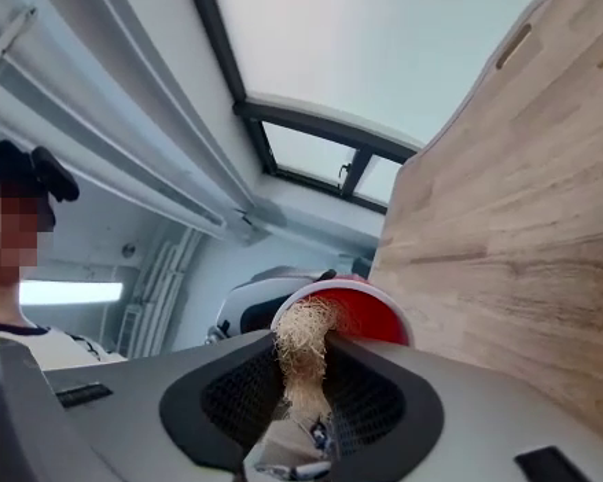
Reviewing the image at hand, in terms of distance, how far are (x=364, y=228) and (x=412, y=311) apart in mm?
1601

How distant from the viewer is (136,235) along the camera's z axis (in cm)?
231.8

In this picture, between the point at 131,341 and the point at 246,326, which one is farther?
the point at 131,341

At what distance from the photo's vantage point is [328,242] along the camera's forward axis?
254.1 cm

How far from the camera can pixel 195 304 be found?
293.9 cm

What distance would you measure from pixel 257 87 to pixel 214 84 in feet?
0.847

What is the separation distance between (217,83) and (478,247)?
4.296ft

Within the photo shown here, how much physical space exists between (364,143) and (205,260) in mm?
2791

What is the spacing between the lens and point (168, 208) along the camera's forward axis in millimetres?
1237

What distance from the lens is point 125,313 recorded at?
2.390m

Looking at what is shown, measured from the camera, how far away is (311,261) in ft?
9.380

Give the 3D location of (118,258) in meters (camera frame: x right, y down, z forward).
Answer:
(-2.279, 0.265, 2.127)

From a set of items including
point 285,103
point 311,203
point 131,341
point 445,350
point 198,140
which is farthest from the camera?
point 131,341

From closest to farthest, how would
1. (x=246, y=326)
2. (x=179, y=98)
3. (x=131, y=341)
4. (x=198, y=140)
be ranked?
(x=246, y=326) → (x=179, y=98) → (x=198, y=140) → (x=131, y=341)

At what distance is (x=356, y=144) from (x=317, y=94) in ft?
1.192

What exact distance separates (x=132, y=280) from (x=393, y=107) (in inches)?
137.02

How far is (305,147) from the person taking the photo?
1472mm

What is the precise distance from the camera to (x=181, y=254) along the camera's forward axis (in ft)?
9.050

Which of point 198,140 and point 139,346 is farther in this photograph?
point 139,346

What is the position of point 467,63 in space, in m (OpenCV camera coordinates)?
(0.611, -0.639, 0.470)

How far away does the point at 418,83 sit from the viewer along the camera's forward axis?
659 millimetres

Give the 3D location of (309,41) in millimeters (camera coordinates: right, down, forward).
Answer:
(29, -837, 651)

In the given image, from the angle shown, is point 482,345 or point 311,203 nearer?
point 482,345
